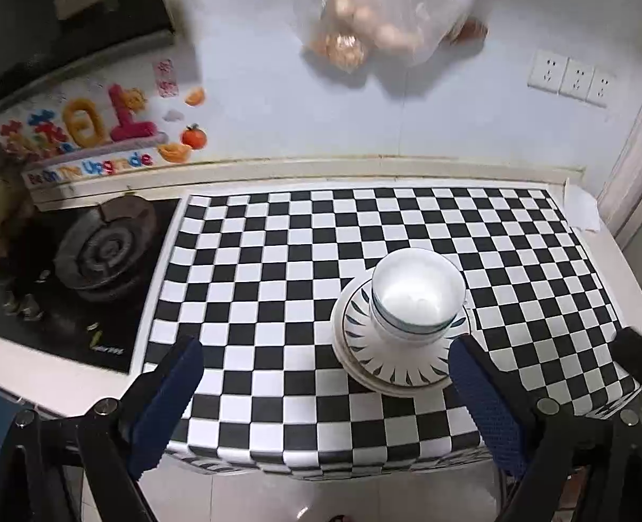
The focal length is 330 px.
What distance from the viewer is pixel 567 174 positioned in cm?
64.4

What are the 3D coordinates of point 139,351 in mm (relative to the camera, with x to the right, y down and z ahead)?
(-277, 141, 430)

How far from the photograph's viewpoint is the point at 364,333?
1.422 feet

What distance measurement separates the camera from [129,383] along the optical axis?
15.85 inches

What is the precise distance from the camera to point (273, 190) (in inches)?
26.17

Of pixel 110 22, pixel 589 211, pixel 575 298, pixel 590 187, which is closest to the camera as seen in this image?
pixel 110 22

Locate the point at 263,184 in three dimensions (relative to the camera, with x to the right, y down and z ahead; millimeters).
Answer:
(-123, -163, 677)

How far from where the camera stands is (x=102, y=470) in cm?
5.1

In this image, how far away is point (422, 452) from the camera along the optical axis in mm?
348

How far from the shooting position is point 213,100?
55.0 cm

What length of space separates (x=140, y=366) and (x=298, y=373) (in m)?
0.240

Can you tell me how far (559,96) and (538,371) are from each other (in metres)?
0.562

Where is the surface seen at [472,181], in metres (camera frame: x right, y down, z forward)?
(0.349, -0.179, 0.671)

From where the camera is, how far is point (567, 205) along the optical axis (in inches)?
23.70

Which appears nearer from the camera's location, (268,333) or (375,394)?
(375,394)

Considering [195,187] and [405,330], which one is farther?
[195,187]

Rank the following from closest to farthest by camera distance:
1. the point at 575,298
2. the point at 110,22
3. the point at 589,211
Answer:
the point at 110,22, the point at 575,298, the point at 589,211

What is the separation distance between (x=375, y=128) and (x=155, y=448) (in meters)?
0.640

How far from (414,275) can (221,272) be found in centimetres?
31.7

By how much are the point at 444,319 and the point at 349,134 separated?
1.390ft

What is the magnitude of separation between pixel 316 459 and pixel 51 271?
0.647m

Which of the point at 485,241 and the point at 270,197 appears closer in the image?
the point at 485,241

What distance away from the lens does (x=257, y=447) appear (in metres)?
0.358
